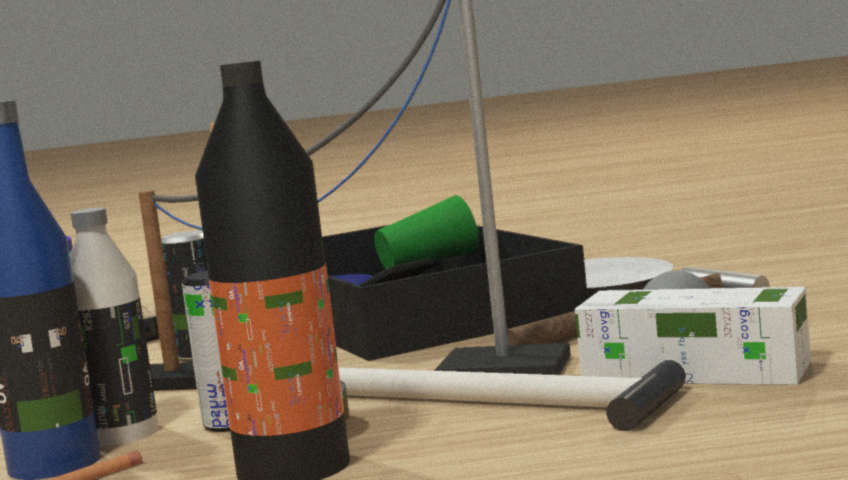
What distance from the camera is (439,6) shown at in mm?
1201

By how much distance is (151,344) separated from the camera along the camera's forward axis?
1539 mm

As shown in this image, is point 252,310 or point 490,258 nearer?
point 252,310

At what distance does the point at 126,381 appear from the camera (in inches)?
45.09

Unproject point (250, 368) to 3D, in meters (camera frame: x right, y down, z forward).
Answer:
(-0.127, 0.094, 0.978)

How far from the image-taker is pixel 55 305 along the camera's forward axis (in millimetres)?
1067

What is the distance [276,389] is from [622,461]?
25.5cm

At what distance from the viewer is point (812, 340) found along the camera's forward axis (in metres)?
1.23

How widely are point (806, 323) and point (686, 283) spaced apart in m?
0.12

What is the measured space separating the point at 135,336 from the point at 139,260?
42.36 inches

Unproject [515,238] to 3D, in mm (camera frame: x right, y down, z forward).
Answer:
(107, -2, 1562)

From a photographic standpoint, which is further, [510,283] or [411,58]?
[510,283]

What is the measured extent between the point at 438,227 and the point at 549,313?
0.698 ft

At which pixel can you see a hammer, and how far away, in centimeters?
(527, 389), 111.5 centimeters

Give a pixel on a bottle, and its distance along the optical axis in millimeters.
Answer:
[112, 333], 1136 millimeters

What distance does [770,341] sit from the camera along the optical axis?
3.610 feet

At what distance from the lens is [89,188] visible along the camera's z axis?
3625 mm

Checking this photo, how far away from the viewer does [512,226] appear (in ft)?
6.94
